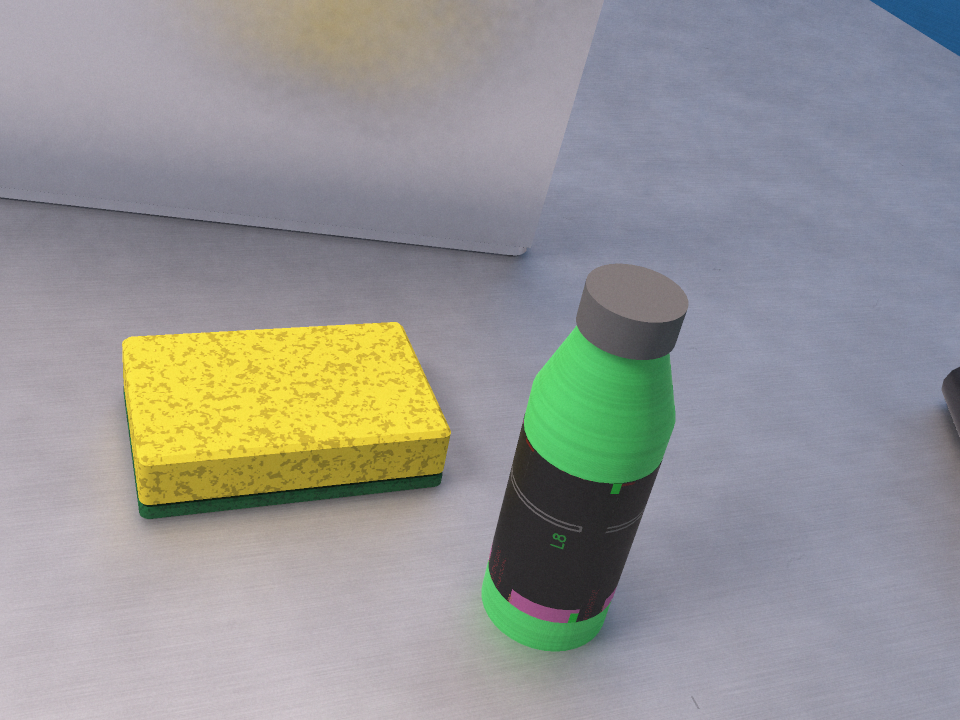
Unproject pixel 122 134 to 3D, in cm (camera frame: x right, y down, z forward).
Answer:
(-16.7, -10.5, 50.9)

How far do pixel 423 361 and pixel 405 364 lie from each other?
5.2 cm

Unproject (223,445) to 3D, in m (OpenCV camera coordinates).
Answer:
(-0.090, 0.030, 0.383)

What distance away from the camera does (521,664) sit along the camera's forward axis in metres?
0.364

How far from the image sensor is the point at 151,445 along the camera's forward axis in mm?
377

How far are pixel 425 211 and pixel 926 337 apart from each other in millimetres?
276

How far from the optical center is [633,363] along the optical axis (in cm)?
30.9

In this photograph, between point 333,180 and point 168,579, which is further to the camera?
point 333,180

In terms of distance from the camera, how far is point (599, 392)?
31.3 cm

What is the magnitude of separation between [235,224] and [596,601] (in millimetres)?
293

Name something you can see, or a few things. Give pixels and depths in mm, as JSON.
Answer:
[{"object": "bottle", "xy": [586, 461], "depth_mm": 320}]

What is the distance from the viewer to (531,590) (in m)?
0.356

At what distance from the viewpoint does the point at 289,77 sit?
487 millimetres

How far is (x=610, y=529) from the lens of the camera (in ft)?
1.109

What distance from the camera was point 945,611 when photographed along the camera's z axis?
0.419 metres

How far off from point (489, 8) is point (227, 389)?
19.7cm

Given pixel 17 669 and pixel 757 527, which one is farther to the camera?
pixel 757 527
